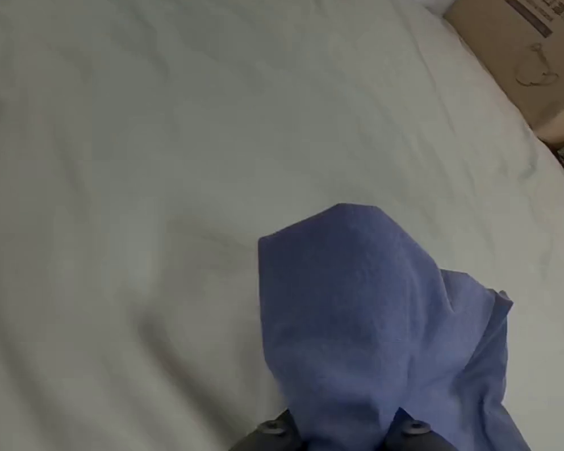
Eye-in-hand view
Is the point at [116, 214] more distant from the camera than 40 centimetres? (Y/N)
N
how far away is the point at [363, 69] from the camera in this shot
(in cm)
About 37.9 centimetres
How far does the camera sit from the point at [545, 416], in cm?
About 20.3 centimetres
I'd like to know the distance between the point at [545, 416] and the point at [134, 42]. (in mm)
About 547 millimetres
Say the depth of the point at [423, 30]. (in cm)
About 63.7 centimetres
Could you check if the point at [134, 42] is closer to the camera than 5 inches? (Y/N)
N
